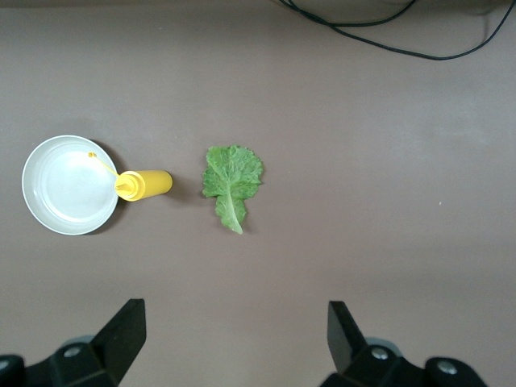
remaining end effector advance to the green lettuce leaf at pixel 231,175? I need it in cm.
44 centimetres
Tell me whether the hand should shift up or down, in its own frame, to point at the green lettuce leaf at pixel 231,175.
Up
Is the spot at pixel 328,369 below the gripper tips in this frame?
Yes
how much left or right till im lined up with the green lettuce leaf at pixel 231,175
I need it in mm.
Left 39 millimetres
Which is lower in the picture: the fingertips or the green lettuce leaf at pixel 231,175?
The fingertips
